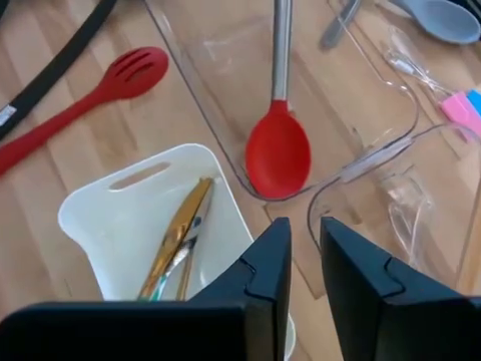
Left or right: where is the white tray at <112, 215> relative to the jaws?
The answer is left.
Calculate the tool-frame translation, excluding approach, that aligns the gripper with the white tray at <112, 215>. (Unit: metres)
It's 0.176m left and 0.091m down.
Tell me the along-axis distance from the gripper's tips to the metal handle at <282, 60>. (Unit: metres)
About 0.274m.
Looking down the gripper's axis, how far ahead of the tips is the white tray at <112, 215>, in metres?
0.191m forward.
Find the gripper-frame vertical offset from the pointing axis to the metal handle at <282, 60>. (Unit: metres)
You'd move 0.050m up.
